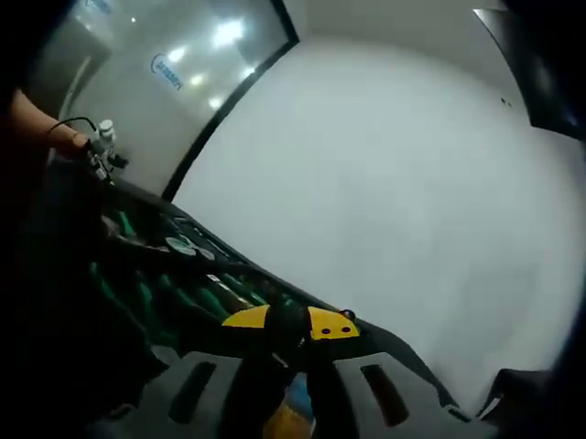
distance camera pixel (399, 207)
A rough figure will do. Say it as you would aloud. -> Fifty-nine centimetres.
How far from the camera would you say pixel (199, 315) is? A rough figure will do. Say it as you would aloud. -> Fourteen centimetres.
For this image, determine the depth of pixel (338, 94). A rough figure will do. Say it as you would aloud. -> Eighty centimetres.
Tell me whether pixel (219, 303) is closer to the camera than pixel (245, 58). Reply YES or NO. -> YES.
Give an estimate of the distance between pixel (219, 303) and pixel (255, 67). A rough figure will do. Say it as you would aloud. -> One hundred thirty-nine centimetres.
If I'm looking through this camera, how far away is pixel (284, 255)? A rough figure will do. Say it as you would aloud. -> Sixty-seven centimetres.
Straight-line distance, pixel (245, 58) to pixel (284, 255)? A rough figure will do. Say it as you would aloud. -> One hundred twenty-one centimetres.
